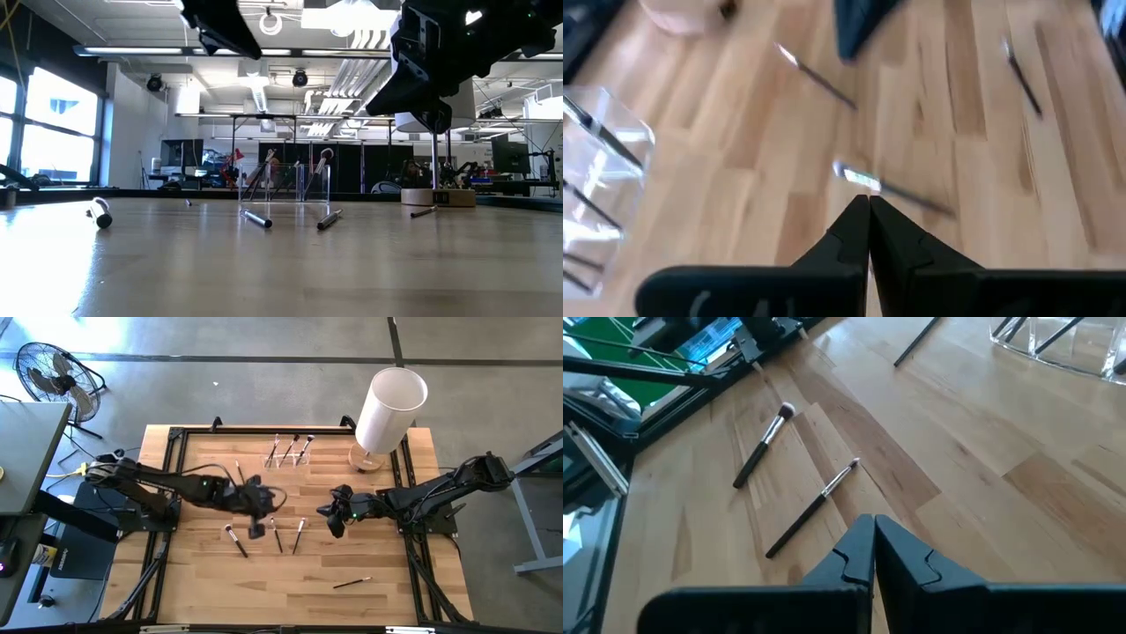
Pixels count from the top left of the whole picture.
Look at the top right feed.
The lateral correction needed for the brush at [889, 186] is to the right.
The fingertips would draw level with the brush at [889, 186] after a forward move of 7.3 in.
